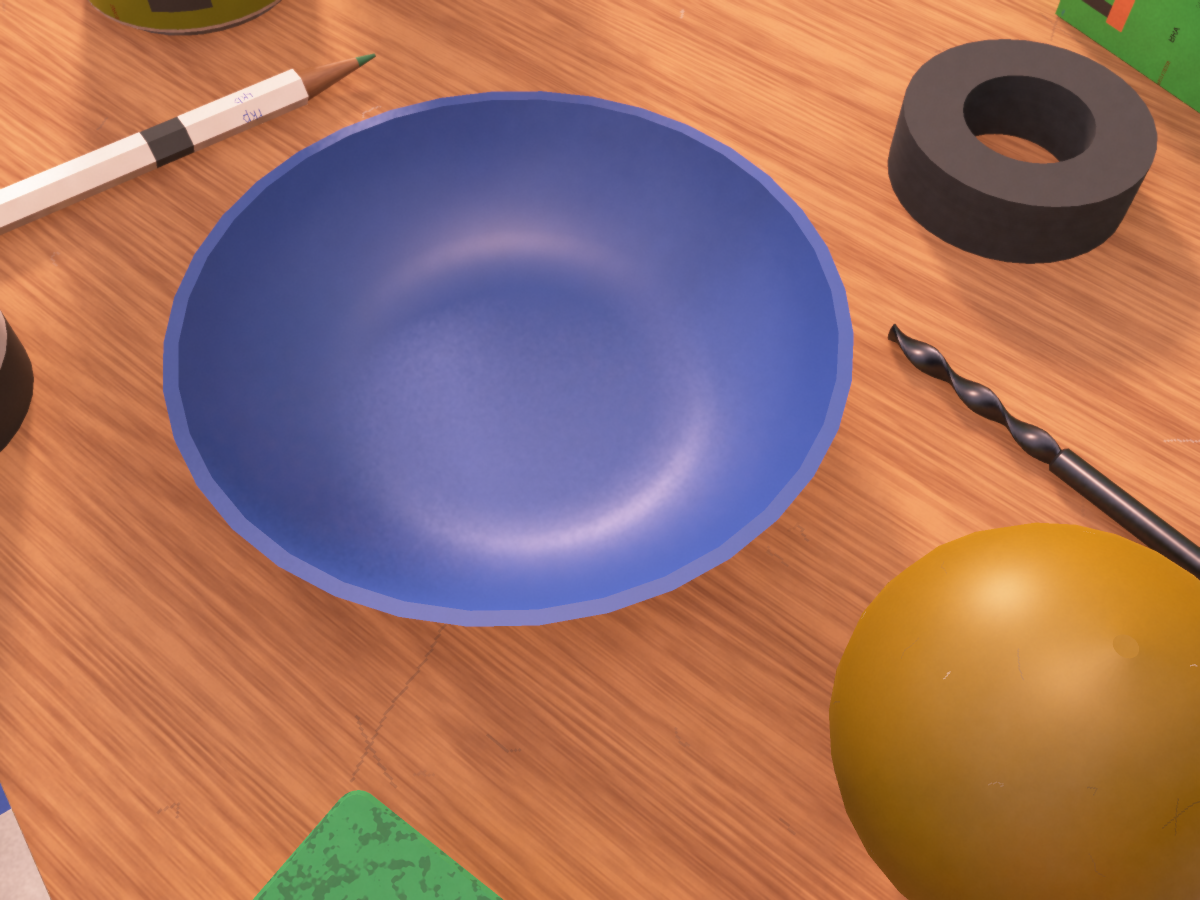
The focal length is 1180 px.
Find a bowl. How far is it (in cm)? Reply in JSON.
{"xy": [508, 358], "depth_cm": 26.3}
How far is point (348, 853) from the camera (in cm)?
17.0
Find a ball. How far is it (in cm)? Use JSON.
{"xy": [1027, 720], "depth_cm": 15.6}
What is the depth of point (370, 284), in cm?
27.2
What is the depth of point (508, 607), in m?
0.206
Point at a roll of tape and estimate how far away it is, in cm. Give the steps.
Location: (1000, 188)
Opposite edges: (898, 117), (1139, 185)
Size in the image = √((1139 − 898)² + (185 − 117)²) = 250 px
Actual size ≈ 5.8 cm
Distance from the camera = focal length × actual size ÷ size in the image = 1180 × 5.8 ÷ 250 = 27.4 cm
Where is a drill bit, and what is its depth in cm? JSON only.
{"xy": [1058, 459], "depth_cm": 24.8}
